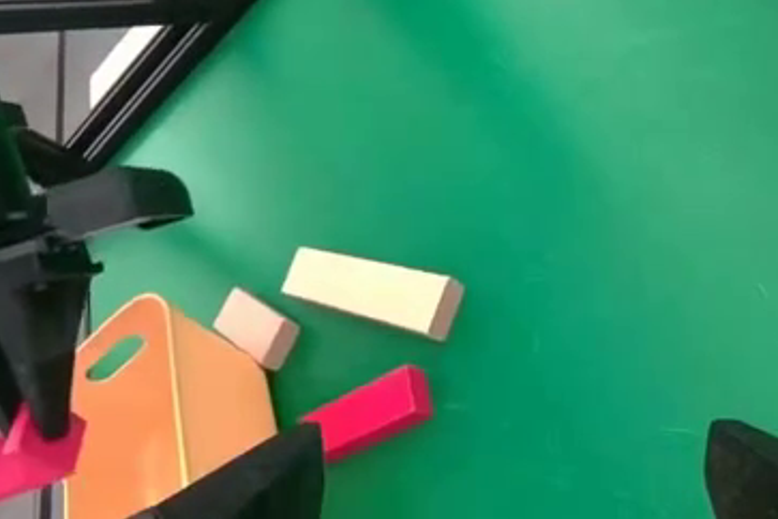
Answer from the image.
(1) The arm nudges the tan bar located at 373,290 directly toward the tan cube located at 256,327. In which image direction does the tan bar located at 373,290 move, right or left?
Solution: Left.
(2) Which arrow key, left or right, moves a cursor on this image from the tan cube located at 256,327 toward the tan bar located at 373,290?
Solution: Right.
(3) If the items were listed from top to bottom as they appear in the image, would the tan bar located at 373,290 come before the red bar located at 367,412?
Solution: Yes.
